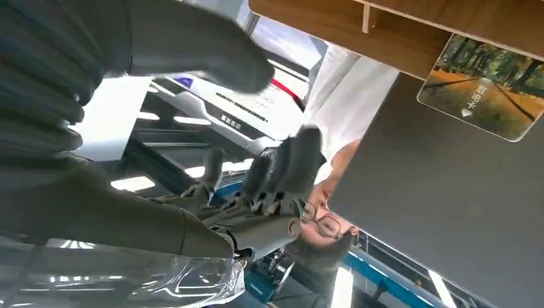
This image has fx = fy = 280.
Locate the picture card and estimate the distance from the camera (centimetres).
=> <490, 86>, 13.0 centimetres
